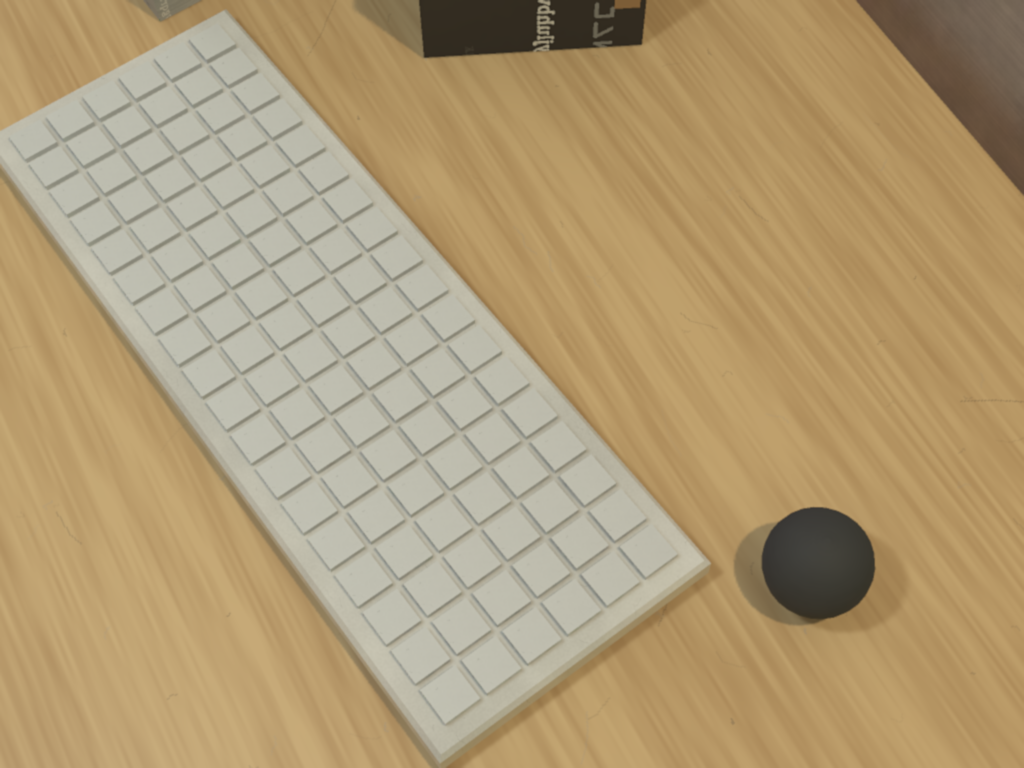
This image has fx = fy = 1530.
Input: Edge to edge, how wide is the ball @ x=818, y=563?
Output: approx. 0.042 m
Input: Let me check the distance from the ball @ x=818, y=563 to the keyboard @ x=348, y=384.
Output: approx. 0.203 m
